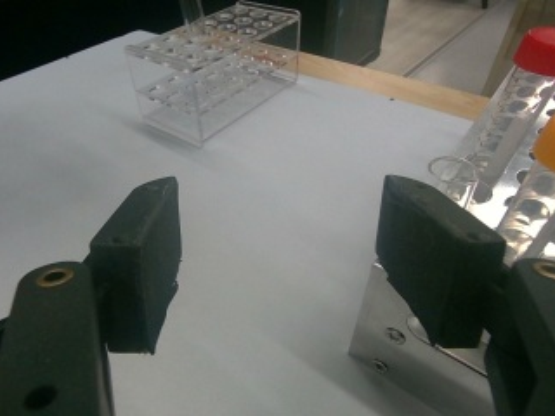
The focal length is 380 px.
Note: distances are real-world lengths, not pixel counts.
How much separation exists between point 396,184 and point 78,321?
0.253ft

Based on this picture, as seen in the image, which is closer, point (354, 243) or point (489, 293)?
point (489, 293)

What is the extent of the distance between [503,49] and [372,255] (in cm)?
141.8

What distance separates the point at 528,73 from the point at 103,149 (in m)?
0.306

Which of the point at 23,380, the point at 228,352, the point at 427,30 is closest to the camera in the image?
the point at 23,380

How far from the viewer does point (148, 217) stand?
0.258 feet

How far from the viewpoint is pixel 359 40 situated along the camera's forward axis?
175.7 cm

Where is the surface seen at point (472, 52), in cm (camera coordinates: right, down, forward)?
(112.6, -90.0, 224.9)

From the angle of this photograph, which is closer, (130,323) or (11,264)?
(130,323)

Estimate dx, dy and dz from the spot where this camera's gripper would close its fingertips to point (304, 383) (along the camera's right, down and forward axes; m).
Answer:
(0.011, 0.078, 0.069)

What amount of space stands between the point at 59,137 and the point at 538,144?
0.363 m

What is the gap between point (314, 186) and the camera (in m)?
0.290

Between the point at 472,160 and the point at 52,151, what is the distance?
1.067ft

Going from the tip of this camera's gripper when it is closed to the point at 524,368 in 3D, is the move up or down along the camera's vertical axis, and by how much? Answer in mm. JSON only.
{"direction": "down", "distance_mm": 22}

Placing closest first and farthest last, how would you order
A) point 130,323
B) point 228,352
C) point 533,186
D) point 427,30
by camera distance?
point 130,323 → point 533,186 → point 228,352 → point 427,30

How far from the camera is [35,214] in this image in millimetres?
266

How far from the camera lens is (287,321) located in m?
0.206

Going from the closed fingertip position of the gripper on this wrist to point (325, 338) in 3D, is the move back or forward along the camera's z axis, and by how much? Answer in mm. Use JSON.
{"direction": "forward", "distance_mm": 87}

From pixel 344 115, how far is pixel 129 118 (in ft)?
0.691

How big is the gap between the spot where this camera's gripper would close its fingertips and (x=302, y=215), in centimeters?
15.4

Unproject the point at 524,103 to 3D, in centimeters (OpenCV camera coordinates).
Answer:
(9.9, -4.2, 15.7)

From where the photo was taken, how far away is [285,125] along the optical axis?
354mm

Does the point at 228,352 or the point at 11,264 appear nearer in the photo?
the point at 228,352

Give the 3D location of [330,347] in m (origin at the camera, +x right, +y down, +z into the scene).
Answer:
(0.027, 0.072, 0.196)

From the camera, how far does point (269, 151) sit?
32.3cm

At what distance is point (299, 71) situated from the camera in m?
0.482

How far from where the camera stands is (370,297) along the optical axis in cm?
15.7
